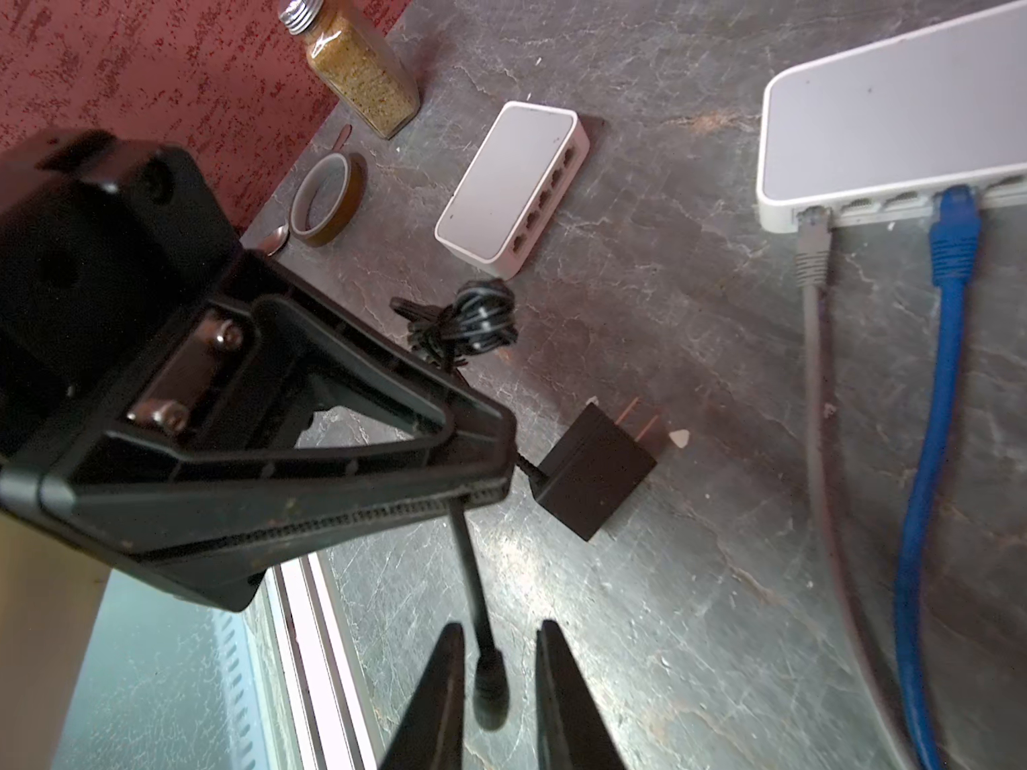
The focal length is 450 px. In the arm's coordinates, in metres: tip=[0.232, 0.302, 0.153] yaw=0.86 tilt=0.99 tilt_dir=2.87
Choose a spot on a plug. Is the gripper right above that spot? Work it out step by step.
Plug: pixel (491, 690)
Going straight down, the gripper lands at: (657, 618)
Offset right in the picture ≈ -0.006 m
Offset up in the picture ≈ -0.009 m
Picture right, in the arm's axes = (cos(yaw), sin(yaw)) = (cos(0.86), sin(0.86)) = (0.652, 0.758)
Picture up, in the arm's axes = (-sin(yaw), cos(yaw)) = (-0.758, 0.652)
Move = offset right × picture right + offset up × picture up = -0.006 × (0.652, 0.758) + (-0.009) × (-0.758, 0.652) = (0.003, -0.010) m
Goal = tip + move = (0.232, 0.302) + (0.003, -0.010) = (0.235, 0.292) m
Distance to move = √(0.003² + (-0.010)²) = 0.010 m
Lined up (within 0.02 m)? 0.010 < 0.02, so yes
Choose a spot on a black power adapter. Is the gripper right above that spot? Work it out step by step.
Black power adapter: pixel (595, 474)
Going straight down, the gripper lands at: (657, 618)
Offset right in the picture ≈ -0.011 m
Offset up in the picture ≈ 0.057 m
Picture right, in the arm's axes = (cos(yaw), sin(yaw)) = (cos(0.86), sin(0.86)) = (0.652, 0.758)
Picture up, in the arm's axes = (-sin(yaw), cos(yaw)) = (-0.758, 0.652)
Move = offset right × picture right + offset up × picture up = -0.011 × (0.652, 0.758) + 0.057 × (-0.758, 0.652) = (-0.050, 0.029) m
Goal = tip + move = (0.232, 0.302) + (-0.050, 0.029) = (0.182, 0.331) m
Distance to move = √((-0.050)² + 0.029²) = 0.058 m
Lined up (within 0.02 m)? 0.058 ≥ 0.02, so no
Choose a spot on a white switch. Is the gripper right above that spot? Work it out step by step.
White switch: pixel (931, 105)
Going straight down, the gripper lands at: (657, 618)
Offset right in the picture ≈ 0.138 m
Offset up in the picture ≈ 0.175 m
Picture right, in the arm's axes = (cos(yaw), sin(yaw)) = (cos(0.86), sin(0.86)) = (0.652, 0.758)
Picture up, in the arm's axes = (-sin(yaw), cos(yaw)) = (-0.758, 0.652)
Move = offset right × picture right + offset up × picture up = 0.138 × (0.652, 0.758) + 0.175 × (-0.758, 0.652) = (-0.043, 0.219) m
Goal = tip + move = (0.232, 0.302) + (-0.043, 0.219) = (0.189, 0.521) m
Distance to move = √((-0.043)² + 0.219²) = 0.223 m
Lined up (within 0.02 m)? 0.223 ≥ 0.02, so no
